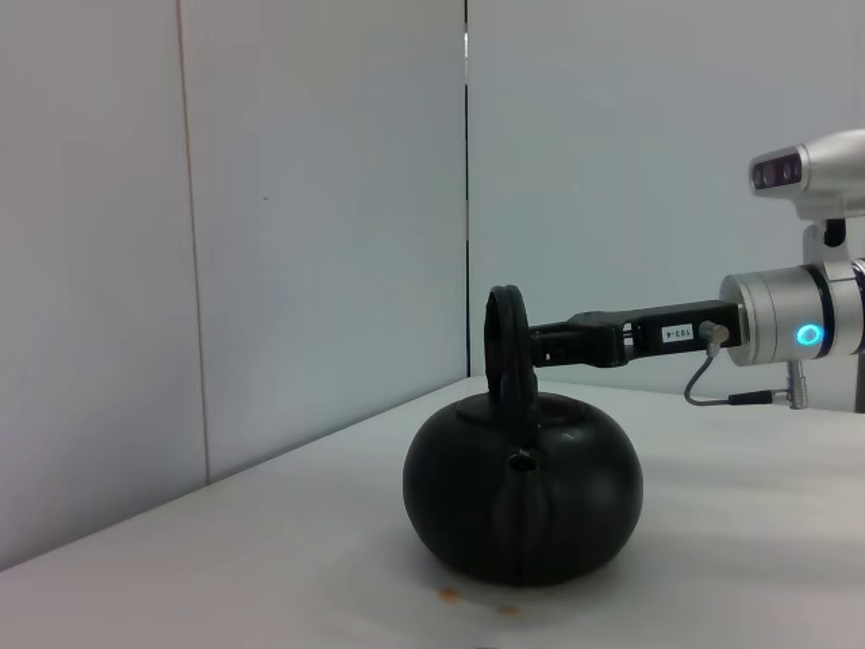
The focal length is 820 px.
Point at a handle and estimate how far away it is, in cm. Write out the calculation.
Location: (510, 340)
Edges: (497, 285), (521, 443)
Size in pixels = sqrt((521 - 497)**2 + (443 - 285)**2) = 160 px
Actual size ~ 8.4 cm
Distance = focal length * actual size / size in pixels = 820 * 8.4 / 160 = 43.0 cm
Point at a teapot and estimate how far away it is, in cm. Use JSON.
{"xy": [526, 499], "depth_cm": 39.7}
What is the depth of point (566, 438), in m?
0.415
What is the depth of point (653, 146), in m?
0.820
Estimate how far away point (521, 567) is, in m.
0.406
